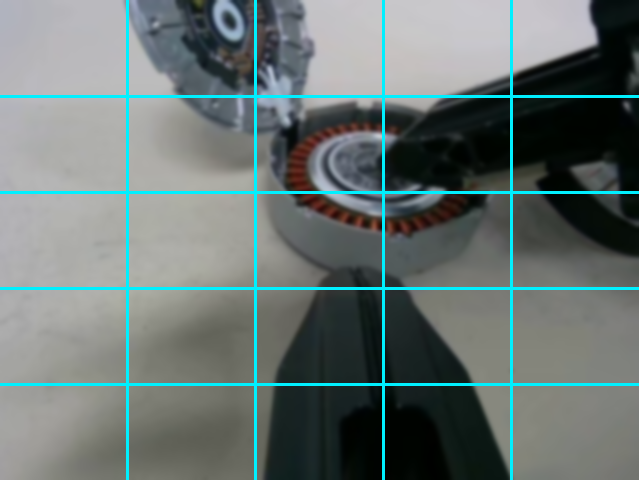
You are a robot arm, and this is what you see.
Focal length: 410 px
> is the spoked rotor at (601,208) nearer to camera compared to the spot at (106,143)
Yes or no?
yes
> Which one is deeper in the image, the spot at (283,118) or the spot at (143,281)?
the spot at (283,118)
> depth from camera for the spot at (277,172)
16.6 cm
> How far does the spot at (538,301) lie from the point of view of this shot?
15.7 cm
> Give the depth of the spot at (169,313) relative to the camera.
14.3 cm
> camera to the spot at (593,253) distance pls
17.9 cm
